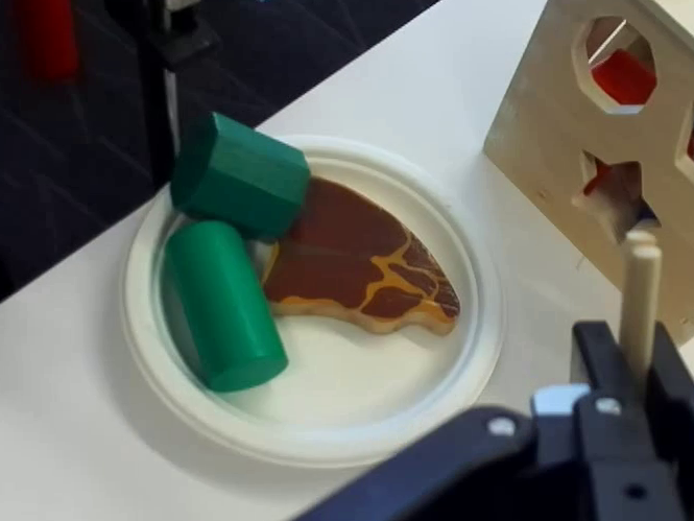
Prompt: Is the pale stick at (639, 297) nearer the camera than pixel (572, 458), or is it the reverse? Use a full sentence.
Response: Between the pale stick at (639, 297) and pixel (572, 458), the one that comes first in depth is pixel (572, 458).

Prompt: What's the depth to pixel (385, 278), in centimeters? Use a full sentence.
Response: Along the camera's viewing axis, pixel (385, 278) is 32.8 centimeters out.

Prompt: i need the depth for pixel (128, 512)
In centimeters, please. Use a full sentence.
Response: Seen from the camera, pixel (128, 512) lies at a depth of 27.4 centimeters.

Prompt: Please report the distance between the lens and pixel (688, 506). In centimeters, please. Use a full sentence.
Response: Relative to the camera, pixel (688, 506) sits at a depth of 11.9 centimeters.

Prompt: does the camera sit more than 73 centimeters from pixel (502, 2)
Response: No

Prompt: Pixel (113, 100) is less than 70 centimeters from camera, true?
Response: No

